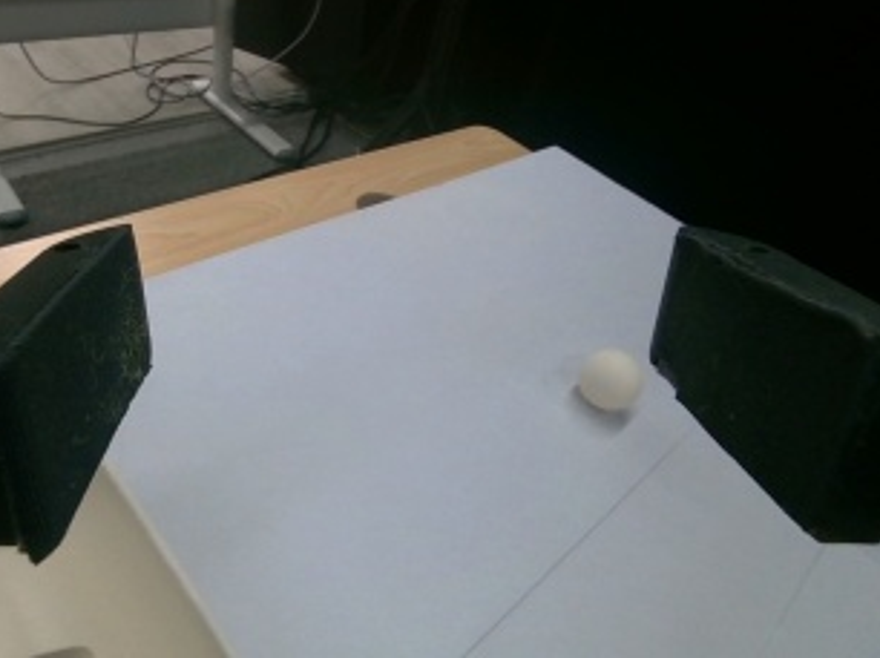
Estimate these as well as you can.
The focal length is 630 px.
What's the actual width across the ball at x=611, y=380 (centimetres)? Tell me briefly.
The breadth of the ball at x=611, y=380 is about 3.6 cm.
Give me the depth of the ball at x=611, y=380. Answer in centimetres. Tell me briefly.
From the lens, the ball at x=611, y=380 is about 38.9 cm away.
